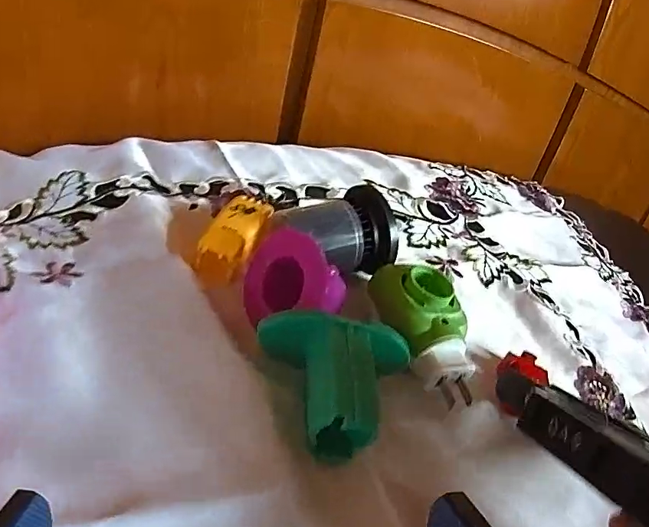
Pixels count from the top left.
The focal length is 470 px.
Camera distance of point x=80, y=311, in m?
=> about 0.213 metres
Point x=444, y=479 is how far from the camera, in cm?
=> about 20.0 centimetres
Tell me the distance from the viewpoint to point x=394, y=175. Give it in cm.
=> about 43.7 centimetres
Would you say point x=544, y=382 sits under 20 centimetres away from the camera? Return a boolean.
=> false
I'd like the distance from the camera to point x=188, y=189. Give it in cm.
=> about 33.0 centimetres
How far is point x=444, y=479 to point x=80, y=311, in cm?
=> about 19.8 centimetres
